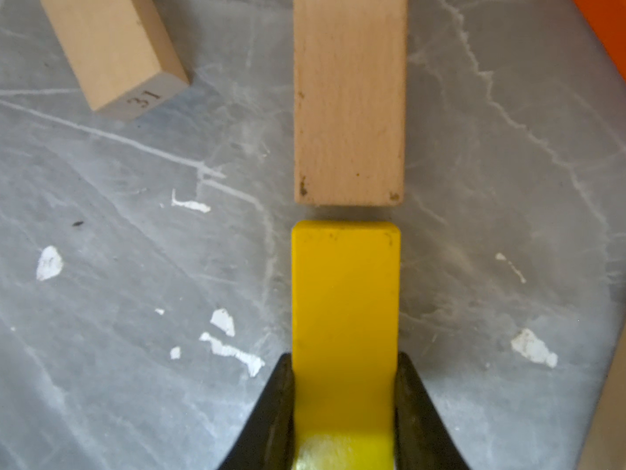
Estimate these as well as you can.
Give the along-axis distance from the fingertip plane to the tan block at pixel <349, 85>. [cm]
Around 2.0 cm forward.
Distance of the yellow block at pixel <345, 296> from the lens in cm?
Depth: 8.0 cm.
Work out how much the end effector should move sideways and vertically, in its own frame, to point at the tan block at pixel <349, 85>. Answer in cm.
You'd move 0.3 cm to the right and 7.9 cm up.
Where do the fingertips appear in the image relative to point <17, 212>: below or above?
The fingertips appear below point <17, 212> in the image.
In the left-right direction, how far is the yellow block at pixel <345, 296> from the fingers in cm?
It's 0.2 cm to the right.
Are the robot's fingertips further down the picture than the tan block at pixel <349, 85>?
Yes.
